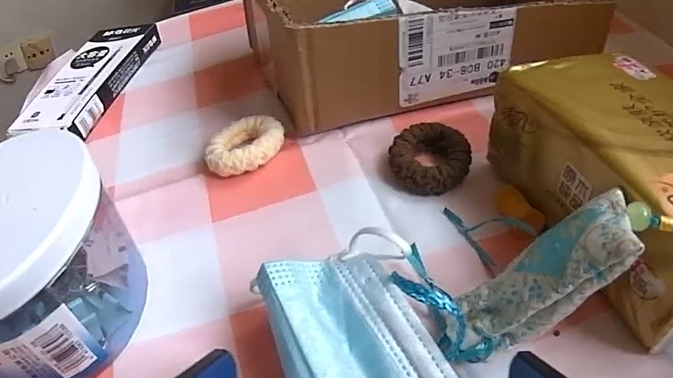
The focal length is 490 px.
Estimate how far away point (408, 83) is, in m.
0.260
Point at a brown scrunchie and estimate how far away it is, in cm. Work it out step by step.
Pixel: (436, 138)
Opposite edges: (388, 159), (471, 159)
Size in the image = 471 - 388 = 83 px
Actual size: about 4.2 cm
Depth = focal length * actual size / size in the image = 490 * 4.2 / 83 = 24.8 cm
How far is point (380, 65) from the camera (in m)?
0.246
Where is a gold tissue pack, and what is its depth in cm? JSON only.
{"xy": [583, 126], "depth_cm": 17.6}
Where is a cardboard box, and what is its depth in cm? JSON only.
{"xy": [338, 74], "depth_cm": 24.0}
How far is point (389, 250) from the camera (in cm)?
21.4
